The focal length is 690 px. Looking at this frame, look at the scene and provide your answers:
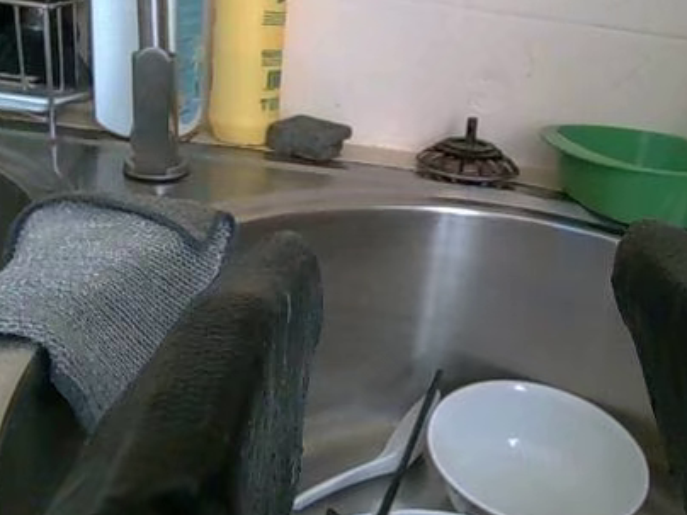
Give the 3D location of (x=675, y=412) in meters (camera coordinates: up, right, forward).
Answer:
(-0.018, 0.038, 0.078)

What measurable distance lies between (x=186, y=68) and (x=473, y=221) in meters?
0.22

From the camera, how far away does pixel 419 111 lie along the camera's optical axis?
0.53 m

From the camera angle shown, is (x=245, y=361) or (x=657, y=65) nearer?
(x=245, y=361)

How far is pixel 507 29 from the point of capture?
50.2 centimetres

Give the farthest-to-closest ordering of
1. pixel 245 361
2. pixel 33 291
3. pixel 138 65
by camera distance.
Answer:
pixel 138 65, pixel 33 291, pixel 245 361

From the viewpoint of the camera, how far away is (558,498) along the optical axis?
1.294ft

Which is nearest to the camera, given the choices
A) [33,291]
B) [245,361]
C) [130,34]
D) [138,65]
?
[245,361]

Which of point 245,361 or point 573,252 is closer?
point 245,361

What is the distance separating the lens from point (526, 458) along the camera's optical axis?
42.2 centimetres

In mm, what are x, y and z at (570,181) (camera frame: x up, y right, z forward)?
(52, 156, 459)

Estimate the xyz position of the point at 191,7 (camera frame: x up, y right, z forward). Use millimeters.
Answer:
(167, -101, 461)

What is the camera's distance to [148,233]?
350mm

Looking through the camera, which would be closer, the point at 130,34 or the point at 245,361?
the point at 245,361

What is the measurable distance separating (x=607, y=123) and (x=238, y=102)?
0.29 meters

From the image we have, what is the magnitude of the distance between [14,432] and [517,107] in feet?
1.36

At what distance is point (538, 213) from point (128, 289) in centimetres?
26.8

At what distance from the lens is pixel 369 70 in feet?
1.71

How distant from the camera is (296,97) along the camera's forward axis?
0.53m

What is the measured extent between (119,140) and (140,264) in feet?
0.61

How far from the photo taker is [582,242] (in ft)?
1.43

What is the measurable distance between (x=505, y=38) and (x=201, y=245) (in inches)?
11.41

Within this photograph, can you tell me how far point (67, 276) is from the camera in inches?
11.77
